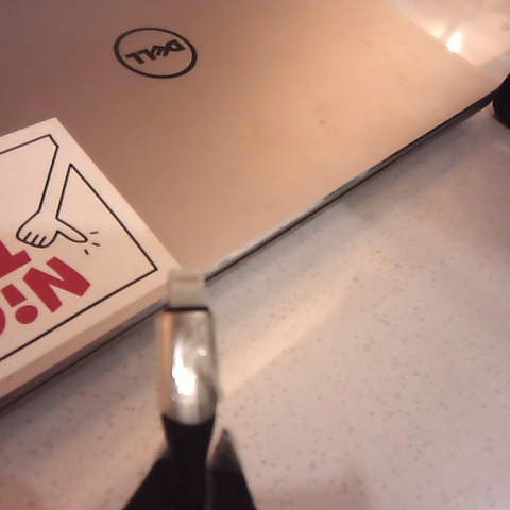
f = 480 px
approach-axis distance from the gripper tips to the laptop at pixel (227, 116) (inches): 6.4
